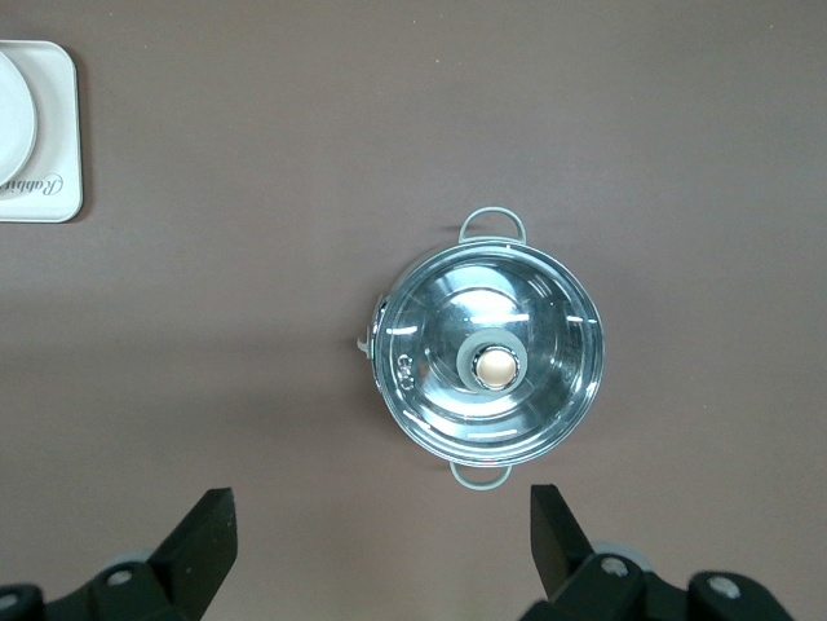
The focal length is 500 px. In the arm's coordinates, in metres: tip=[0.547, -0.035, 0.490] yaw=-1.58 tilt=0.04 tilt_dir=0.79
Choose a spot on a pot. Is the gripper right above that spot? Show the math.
Pot: at (483, 346)
Spot straight below the gripper: (415, 331)
Gap right in the picture: about 0.069 m
Gap up in the picture: about -0.002 m
Picture right, in the arm's axes = (cos(yaw), sin(yaw)) = (cos(-1.58), sin(-1.58)) = (-0.009, -1.000)
Picture up, in the arm's axes = (-sin(yaw), cos(yaw)) = (1.000, -0.009)
Move = gap right * picture right + gap up * picture up = 0.069 * (-0.009, -1.000) + (-0.002) * (1.000, -0.009) = (-0.003, -0.069) m
Goal = tip + move = (0.547, -0.035) + (-0.003, -0.069) = (0.544, -0.104) m
Length of the move = sqrt((-0.003)^2 + (-0.069)^2) = 0.069 m
Lined up (within 0.02 m)? 0.069 >= 0.02, so no
